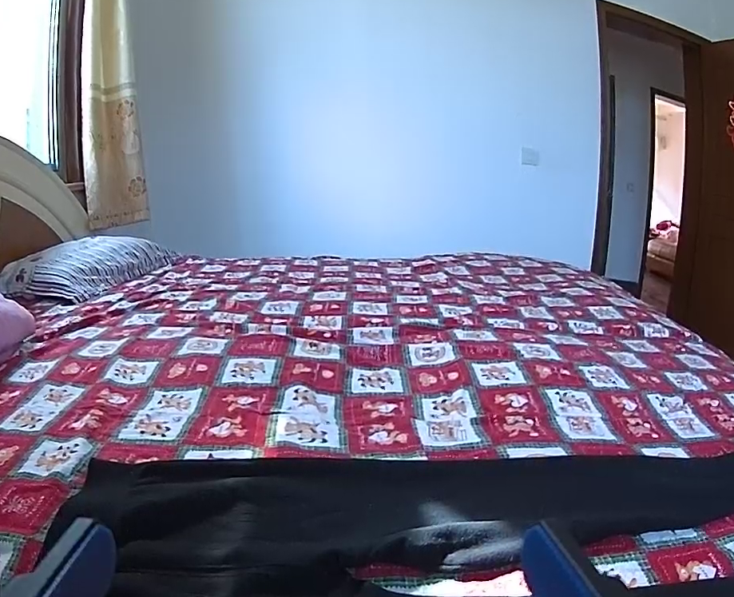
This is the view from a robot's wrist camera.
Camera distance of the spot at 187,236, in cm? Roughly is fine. 247cm.
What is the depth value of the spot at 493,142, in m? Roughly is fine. 2.46m.
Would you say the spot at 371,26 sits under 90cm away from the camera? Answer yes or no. No.
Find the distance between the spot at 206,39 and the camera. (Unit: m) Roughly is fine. 2.20m.
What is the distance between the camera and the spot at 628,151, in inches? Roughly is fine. 157in.
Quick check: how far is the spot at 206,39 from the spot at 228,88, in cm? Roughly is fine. 31cm.
